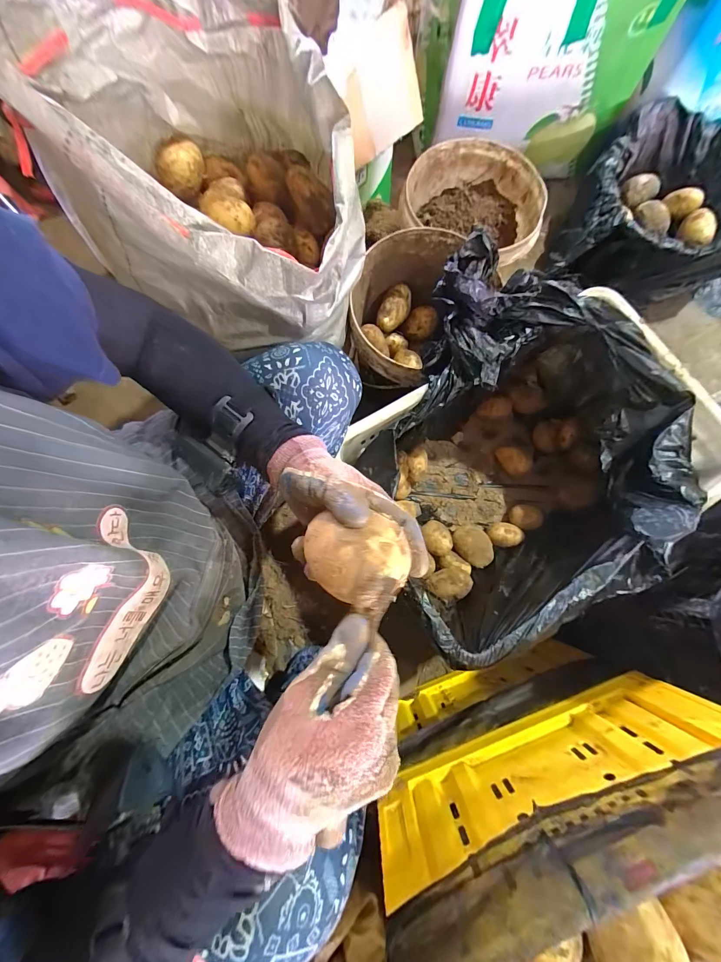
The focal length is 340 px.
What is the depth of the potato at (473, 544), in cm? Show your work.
Opposite edges: (473, 525), (473, 567)
Real size ~ 8.8 cm
Size in pixels = 567 - 525 = 42 px
Distance = focal length * real size / size in pixels = 340 * 8.8 / 42 = 71.2 cm
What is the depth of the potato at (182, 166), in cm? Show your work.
Opposite edges: (184, 137), (184, 201)
Real size ~ 8.0 cm
Size in pixels = 201 - 137 = 64 px
Distance = focal length * real size / size in pixels = 340 * 8.0 / 64 = 42.5 cm
